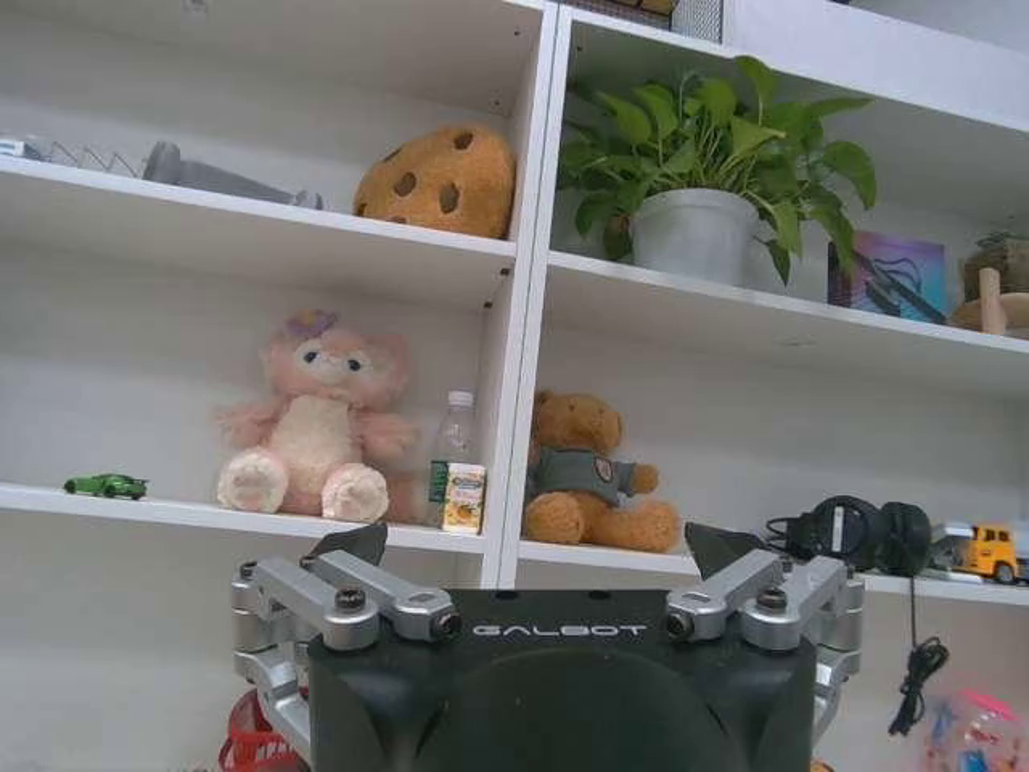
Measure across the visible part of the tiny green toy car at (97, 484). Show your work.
Physical size ≈ 8.0 cm
Edge pixels: (67, 481), (147, 489)
Size in pixels = √((147 − 67)² + (489 − 481)²) = 80 px
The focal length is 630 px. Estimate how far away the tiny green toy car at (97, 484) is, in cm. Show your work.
Distance = focal length × physical size / size in pixels = 630 × 8.0 / 80 = 63.0 cm
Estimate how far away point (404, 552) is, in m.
0.892
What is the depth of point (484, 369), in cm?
88.9
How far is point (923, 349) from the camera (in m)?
0.903
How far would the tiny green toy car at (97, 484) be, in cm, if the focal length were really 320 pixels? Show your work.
Distance = focal length × physical size / size in pixels = 320 × 8.0 / 80 = 32.0 cm
